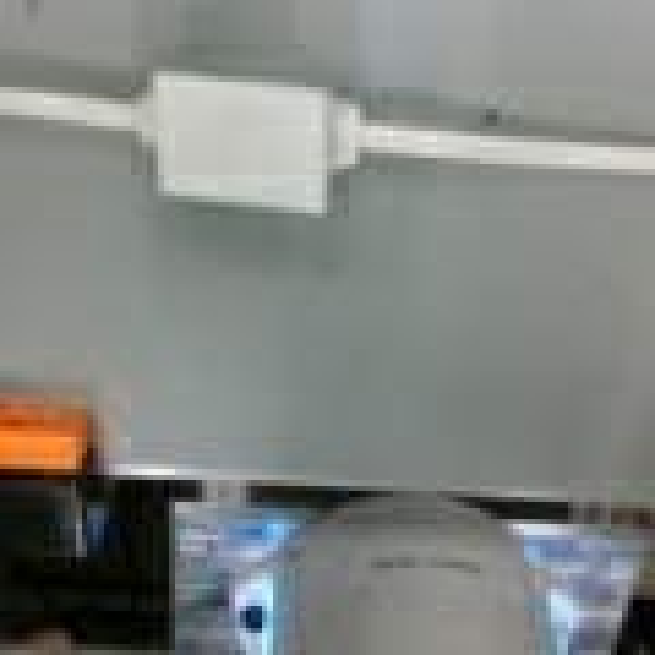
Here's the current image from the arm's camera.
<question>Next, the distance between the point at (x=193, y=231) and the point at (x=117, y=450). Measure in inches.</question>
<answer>3.3</answer>
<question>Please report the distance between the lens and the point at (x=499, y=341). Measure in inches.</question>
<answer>10.3</answer>
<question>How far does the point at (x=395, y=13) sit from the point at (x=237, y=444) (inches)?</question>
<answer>5.7</answer>
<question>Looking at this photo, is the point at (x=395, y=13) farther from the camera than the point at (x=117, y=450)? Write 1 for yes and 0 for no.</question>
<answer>0</answer>
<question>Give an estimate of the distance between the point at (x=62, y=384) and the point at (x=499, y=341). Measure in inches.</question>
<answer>5.6</answer>
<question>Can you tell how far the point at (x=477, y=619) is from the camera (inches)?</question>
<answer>14.7</answer>
